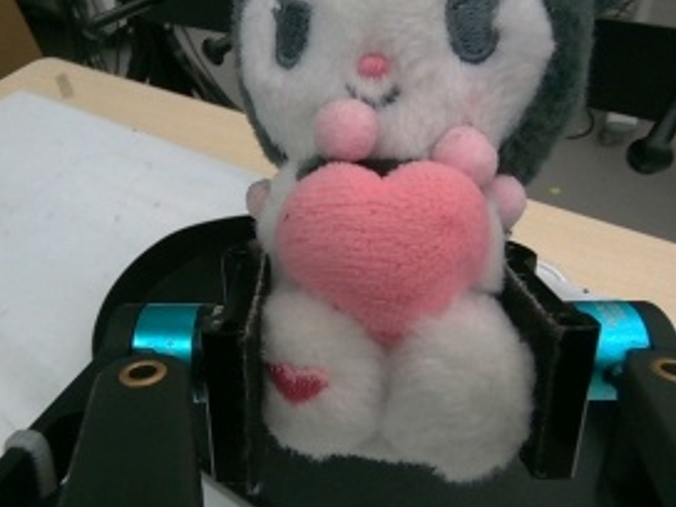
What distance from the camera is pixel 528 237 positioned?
38.0 cm

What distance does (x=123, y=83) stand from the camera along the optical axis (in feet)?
1.964

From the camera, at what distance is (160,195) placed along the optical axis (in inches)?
16.76

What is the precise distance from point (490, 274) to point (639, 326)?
0.024 meters

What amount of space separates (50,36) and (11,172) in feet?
6.687

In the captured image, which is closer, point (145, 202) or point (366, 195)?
point (366, 195)

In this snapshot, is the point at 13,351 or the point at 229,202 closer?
the point at 13,351

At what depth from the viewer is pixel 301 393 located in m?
0.077

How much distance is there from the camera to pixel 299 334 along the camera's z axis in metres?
0.077

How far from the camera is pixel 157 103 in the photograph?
0.560 meters

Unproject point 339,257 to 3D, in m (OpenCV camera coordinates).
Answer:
(0.000, 0.001, 0.071)

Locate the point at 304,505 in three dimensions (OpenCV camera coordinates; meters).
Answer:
(-0.016, 0.120, 0.254)

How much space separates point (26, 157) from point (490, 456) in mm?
523

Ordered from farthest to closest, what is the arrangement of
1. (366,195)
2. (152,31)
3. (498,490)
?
(152,31)
(498,490)
(366,195)

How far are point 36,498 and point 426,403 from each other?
0.169 feet

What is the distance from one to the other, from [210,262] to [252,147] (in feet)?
0.516

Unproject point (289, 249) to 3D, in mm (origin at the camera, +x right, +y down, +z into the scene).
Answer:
(-7, -1, 77)

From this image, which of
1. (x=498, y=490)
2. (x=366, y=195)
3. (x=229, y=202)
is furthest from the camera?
(x=229, y=202)

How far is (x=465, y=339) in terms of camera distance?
77 millimetres

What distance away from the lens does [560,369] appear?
7.7cm

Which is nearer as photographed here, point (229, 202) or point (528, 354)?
point (528, 354)

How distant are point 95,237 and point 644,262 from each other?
0.385 metres

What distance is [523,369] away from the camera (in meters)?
0.081
